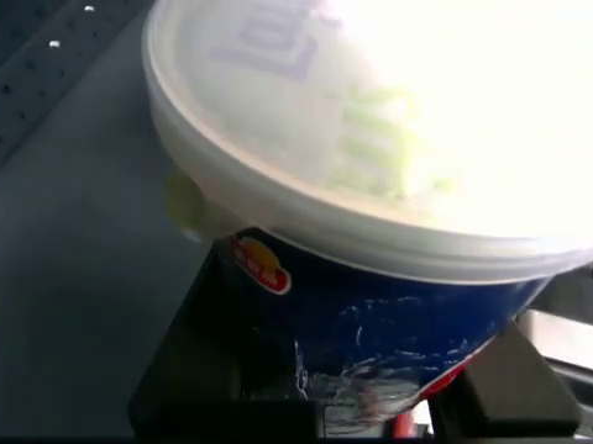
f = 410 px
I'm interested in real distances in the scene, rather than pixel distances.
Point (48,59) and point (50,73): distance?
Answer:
9 mm
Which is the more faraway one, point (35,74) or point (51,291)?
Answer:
point (35,74)
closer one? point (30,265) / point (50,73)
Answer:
point (30,265)
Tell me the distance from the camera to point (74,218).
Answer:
262 mm
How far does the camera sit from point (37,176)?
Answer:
276 mm
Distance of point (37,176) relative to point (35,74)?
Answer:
74 mm
